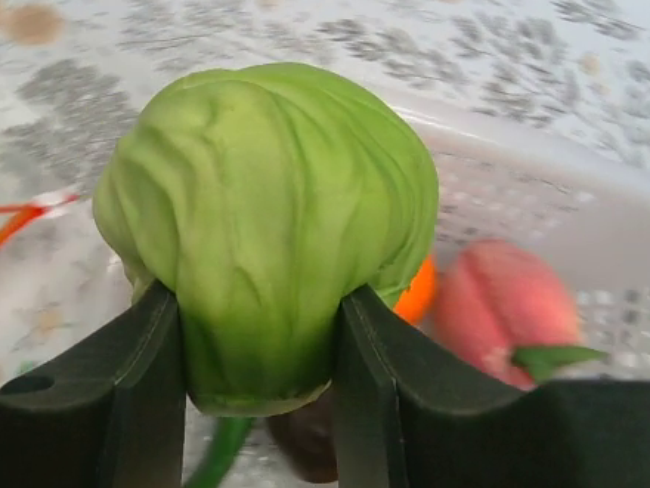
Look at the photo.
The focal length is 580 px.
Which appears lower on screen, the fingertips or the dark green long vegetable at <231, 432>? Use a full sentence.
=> The dark green long vegetable at <231, 432> is lower in the photo.
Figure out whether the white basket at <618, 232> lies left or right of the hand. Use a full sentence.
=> For alignment with the white basket at <618, 232>, the direction of travel is right.
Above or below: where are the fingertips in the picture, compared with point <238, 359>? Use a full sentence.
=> In the picture, the fingertips are above point <238, 359>.
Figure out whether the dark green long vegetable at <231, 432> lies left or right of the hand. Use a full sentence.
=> For alignment with the dark green long vegetable at <231, 432>, the direction of travel is left.
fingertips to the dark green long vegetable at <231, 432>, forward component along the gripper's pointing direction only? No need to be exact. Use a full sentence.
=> Depth-wise, along the approach, the dark green long vegetable at <231, 432> lies in front of the fingers by 2 centimetres.
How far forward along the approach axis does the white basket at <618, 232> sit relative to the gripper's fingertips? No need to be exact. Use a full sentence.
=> Only counting the approach direction, the white basket at <618, 232> is forward of the fingertip plane by 9 centimetres.
